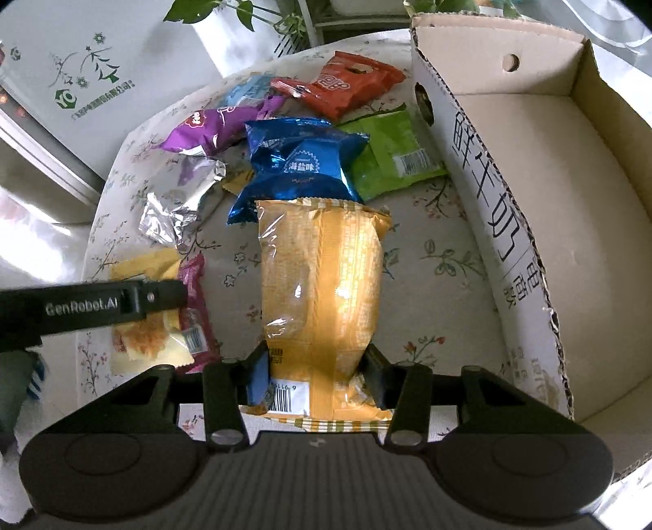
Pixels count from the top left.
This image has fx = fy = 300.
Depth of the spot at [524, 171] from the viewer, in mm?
Roughly 171 mm from the viewpoint.

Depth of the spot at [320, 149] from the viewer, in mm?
Roughly 154 mm from the viewpoint.

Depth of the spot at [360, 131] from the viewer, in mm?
Roughly 211 mm from the viewpoint.

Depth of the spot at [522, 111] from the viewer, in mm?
Roughly 187 mm from the viewpoint.

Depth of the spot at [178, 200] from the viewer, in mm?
Roughly 210 mm from the viewpoint.

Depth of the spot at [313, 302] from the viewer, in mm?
Roughly 122 mm from the viewpoint.

